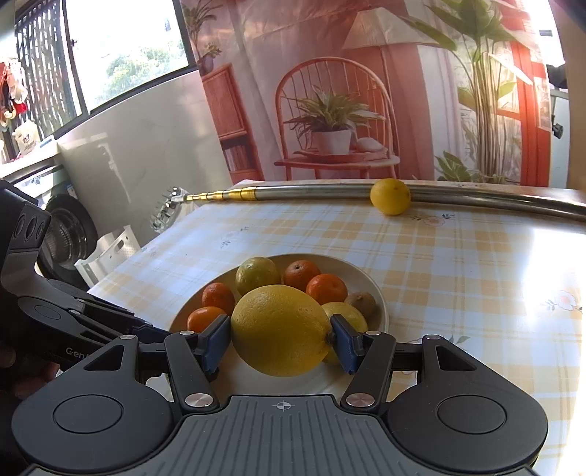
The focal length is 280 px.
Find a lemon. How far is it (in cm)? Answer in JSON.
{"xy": [279, 328], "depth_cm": 11.8}
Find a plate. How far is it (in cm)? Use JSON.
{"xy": [237, 379], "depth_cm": 21.1}
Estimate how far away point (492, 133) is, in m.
0.525
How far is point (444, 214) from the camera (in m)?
0.351
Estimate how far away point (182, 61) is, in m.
1.195
